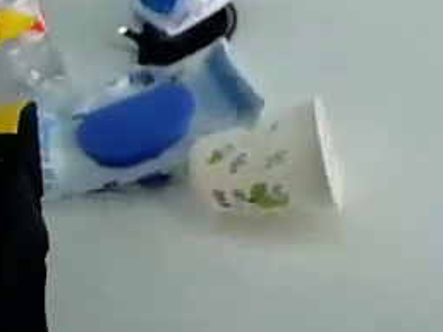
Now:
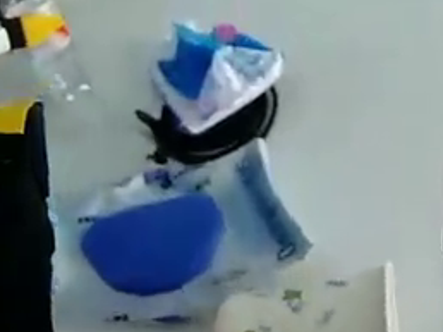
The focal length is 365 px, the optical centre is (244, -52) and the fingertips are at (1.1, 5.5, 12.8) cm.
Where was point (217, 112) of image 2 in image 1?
[188, 18]
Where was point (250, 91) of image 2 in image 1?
[215, 2]
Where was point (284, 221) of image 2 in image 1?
[242, 90]
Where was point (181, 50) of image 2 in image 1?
out of view
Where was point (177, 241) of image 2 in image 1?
[157, 118]
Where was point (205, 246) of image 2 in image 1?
[179, 122]
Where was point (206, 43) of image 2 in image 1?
out of view
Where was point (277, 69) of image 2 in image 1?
out of view
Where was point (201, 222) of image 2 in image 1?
[176, 105]
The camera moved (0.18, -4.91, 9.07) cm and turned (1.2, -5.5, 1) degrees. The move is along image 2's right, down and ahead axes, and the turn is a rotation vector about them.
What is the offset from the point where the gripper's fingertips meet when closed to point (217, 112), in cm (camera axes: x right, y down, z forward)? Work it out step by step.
Match in image 1: (188, 18)
Lens distortion: too large to triangulate
Depth ≈ 25.9 cm
Right of the camera ≈ -2.1 cm
Down from the camera ≈ 12.6 cm
Offset = (right, down, depth) − fingertips = (-2.1, 12.6, 25.9) − (1.1, 5.5, 12.8) = (-3.2, 7.1, 13.1) cm
Between the fingers? no
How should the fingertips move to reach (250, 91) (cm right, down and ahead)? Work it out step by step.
Match in image 1: (215, 2)
Lens distortion: too large to triangulate
Depth ≈ 27.0 cm
Right of the camera ≈ 0.5 cm
Down from the camera ≈ 11.2 cm
Offset = (right, down, depth) − fingertips = (0.5, 11.2, 27.0) − (1.1, 5.5, 12.8) = (-0.6, 5.7, 14.2) cm
Between the fingers? no
